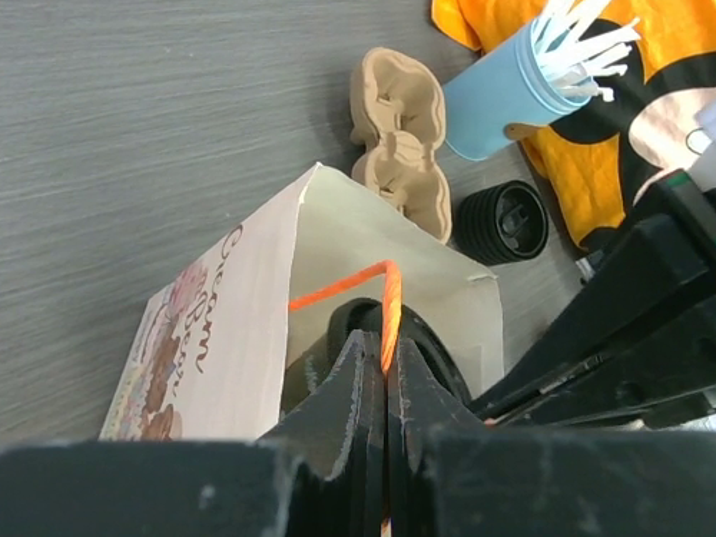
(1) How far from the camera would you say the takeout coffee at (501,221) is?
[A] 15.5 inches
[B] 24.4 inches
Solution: B
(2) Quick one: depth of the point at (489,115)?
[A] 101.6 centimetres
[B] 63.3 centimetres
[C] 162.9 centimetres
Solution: B
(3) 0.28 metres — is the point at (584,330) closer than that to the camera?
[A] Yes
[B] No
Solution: A
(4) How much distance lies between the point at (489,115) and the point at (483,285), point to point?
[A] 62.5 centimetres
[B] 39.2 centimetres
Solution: B
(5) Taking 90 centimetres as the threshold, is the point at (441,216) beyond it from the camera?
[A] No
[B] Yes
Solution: A
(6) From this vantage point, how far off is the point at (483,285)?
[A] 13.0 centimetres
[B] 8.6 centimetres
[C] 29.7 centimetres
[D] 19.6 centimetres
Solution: C
